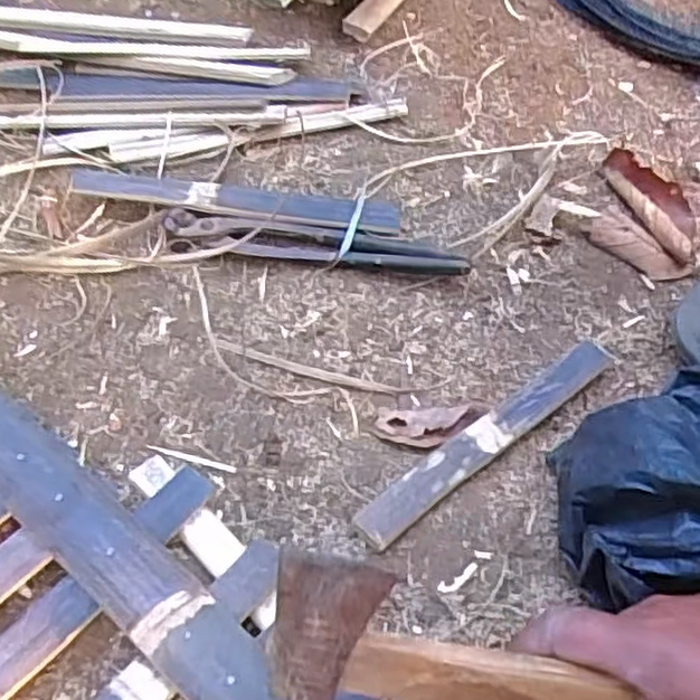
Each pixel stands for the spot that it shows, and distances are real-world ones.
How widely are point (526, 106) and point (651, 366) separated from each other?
0.274 meters

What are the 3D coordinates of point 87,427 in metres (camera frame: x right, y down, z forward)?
(-0.167, 0.049, 0.492)

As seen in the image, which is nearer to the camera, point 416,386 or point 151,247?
point 416,386

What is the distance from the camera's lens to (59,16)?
70.0 centimetres

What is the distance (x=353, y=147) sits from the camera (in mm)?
622

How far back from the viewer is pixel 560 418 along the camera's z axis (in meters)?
0.505

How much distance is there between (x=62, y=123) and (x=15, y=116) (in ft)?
0.132

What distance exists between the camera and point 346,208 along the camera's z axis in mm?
566

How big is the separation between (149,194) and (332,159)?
14.9cm

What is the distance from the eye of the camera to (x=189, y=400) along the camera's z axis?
0.498 meters

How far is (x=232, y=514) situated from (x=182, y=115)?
0.326 meters

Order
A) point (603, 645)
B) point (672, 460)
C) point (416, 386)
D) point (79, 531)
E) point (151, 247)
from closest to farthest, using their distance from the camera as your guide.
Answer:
point (603, 645), point (672, 460), point (79, 531), point (416, 386), point (151, 247)

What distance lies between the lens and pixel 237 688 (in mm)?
379

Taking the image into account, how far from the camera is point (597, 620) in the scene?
32.8cm

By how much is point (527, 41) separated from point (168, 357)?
0.458 m

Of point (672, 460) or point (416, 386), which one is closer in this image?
point (672, 460)

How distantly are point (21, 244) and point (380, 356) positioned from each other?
0.275 meters

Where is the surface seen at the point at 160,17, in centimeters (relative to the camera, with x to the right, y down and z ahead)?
(-17.6, -30.9, 70.6)

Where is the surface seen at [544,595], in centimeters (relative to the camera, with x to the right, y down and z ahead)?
(10.9, 13.8, 43.7)

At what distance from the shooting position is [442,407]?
50.6 centimetres

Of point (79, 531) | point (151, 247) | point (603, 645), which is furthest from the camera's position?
point (151, 247)

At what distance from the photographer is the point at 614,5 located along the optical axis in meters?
0.716

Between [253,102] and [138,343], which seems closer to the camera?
[138,343]
